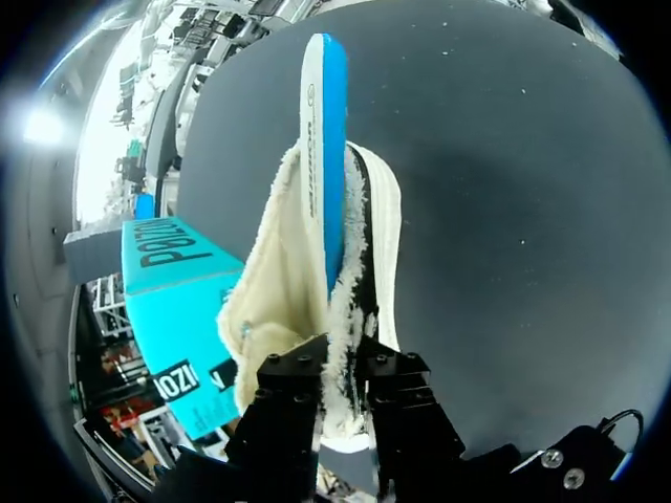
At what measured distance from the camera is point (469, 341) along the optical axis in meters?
0.127

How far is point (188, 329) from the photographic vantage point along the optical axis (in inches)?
7.76

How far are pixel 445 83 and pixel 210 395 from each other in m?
0.434

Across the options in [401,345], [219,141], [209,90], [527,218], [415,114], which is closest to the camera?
[527,218]

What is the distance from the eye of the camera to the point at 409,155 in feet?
0.438

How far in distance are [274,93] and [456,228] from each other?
244mm

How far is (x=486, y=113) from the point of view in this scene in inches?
3.82

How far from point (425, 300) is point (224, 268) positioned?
0.706ft

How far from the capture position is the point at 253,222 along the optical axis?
0.785 feet

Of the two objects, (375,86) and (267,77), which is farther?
(267,77)

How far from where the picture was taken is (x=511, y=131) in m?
0.091

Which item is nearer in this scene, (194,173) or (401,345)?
(401,345)

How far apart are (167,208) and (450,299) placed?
4.364ft

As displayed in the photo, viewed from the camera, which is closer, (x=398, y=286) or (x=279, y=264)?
(x=279, y=264)

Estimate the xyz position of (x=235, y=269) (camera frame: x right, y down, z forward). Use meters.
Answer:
(-0.126, 0.014, 0.241)

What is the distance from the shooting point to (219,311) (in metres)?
0.232

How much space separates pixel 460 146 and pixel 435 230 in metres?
0.059

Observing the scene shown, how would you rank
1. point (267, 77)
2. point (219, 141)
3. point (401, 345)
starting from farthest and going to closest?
point (219, 141)
point (267, 77)
point (401, 345)

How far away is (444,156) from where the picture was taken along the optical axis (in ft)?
0.396

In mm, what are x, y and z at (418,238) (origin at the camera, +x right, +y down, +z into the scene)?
(51, -13, 140)

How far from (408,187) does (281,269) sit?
0.097 meters

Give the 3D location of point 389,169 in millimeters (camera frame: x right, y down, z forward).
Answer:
(32, -60, 139)

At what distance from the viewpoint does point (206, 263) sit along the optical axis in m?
0.232
